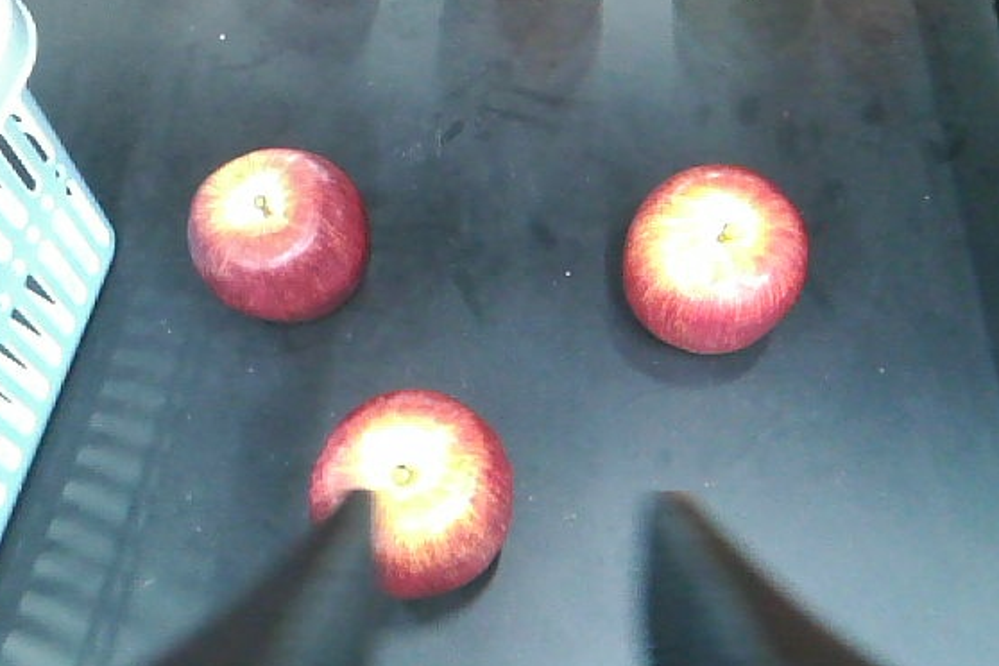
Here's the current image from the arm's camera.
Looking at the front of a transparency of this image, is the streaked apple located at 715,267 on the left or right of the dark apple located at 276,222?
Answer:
Right
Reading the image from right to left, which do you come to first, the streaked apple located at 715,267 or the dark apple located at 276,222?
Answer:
The streaked apple
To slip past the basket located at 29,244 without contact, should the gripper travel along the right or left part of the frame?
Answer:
Right
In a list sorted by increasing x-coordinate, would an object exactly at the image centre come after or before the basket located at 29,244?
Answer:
After
